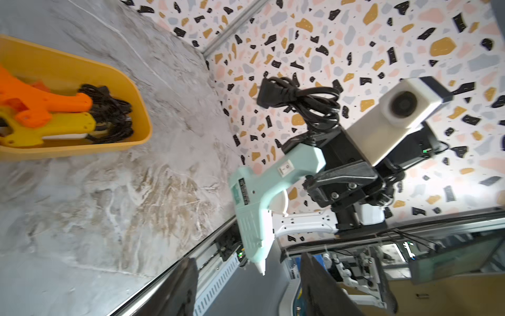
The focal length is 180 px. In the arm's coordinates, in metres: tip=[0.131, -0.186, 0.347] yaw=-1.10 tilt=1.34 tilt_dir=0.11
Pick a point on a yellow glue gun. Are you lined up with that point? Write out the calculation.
Yellow glue gun: pixel (65, 123)
Where the gripper would land if it went straight down: (46, 298)
Gap right in the picture ~ -0.103 m (as if seen from straight overhead; perspective puts the point's pixel right of the landing spot)
Gap up in the picture ~ 0.206 m
Picture right, in the arm's axes = (cos(yaw), sin(yaw)) = (cos(-1.10), sin(-1.10)) = (0.454, -0.891)
Picture up, in the arm's axes = (-sin(yaw), cos(yaw)) = (0.891, 0.454)
Move = gap right * picture right + gap up * picture up = -0.103 * (0.454, -0.891) + 0.206 * (0.891, 0.454) = (0.137, 0.185) m
Target = tip + move = (0.131, -0.186) + (0.137, 0.185) = (0.268, -0.001) m
Length of the move = sqrt(0.137**2 + 0.185**2) = 0.230 m
Lined up (within 0.02 m)? 0.230 >= 0.02, so no
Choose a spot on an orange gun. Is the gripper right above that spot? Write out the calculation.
Orange gun: pixel (41, 102)
Where the gripper would land if it went straight down: (46, 298)
Gap right in the picture ~ -0.135 m
Gap up in the picture ~ 0.201 m
Picture right, in the arm's axes = (cos(yaw), sin(yaw)) = (cos(-1.10), sin(-1.10)) = (0.454, -0.891)
Picture up, in the arm's axes = (-sin(yaw), cos(yaw)) = (0.891, 0.454)
Move = gap right * picture right + gap up * picture up = -0.135 * (0.454, -0.891) + 0.201 * (0.891, 0.454) = (0.118, 0.212) m
Target = tip + move = (0.131, -0.186) + (0.118, 0.212) = (0.249, 0.026) m
Length of the move = sqrt(0.118**2 + 0.212**2) = 0.243 m
Lined up (within 0.02 m)? 0.243 >= 0.02, so no
